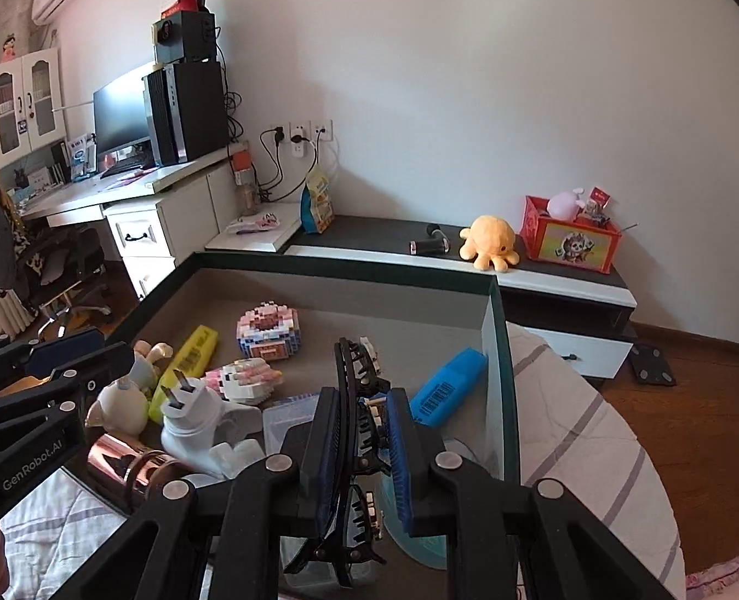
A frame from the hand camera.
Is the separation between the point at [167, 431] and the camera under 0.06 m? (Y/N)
N
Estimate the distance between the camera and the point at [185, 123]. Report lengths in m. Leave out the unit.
0.891
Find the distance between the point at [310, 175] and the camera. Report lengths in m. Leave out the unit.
1.100
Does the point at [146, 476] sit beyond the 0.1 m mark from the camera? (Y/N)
Y
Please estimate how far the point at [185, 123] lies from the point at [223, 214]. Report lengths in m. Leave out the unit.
0.380
